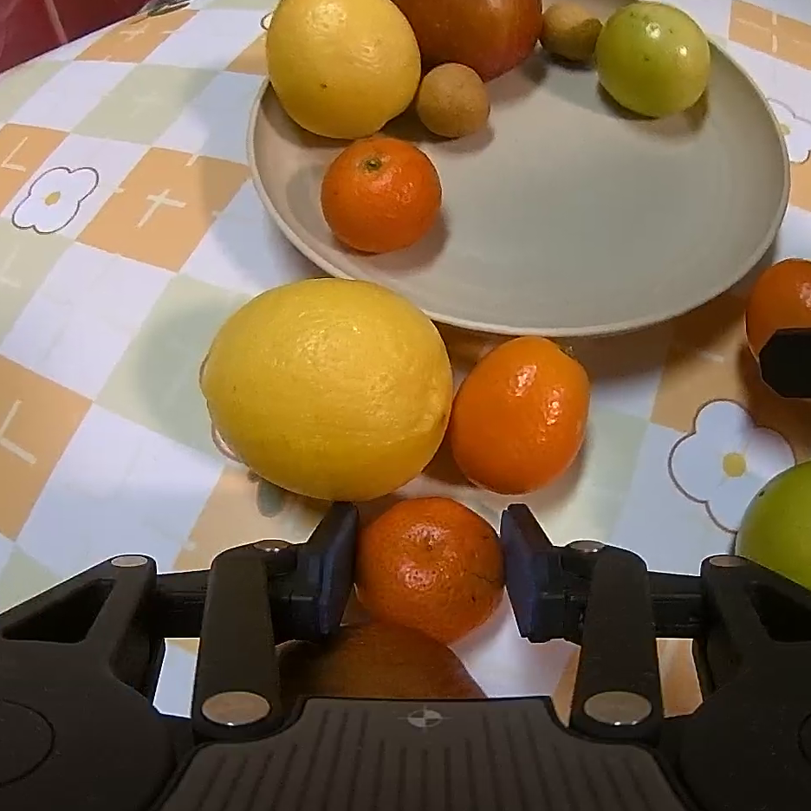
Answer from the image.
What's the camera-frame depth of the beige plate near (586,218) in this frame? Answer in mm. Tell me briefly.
About 218mm from the camera.
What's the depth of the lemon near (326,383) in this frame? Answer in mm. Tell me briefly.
About 141mm from the camera.
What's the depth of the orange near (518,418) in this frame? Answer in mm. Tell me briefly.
About 155mm from the camera.
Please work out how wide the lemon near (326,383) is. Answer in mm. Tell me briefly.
My estimate is 60mm.
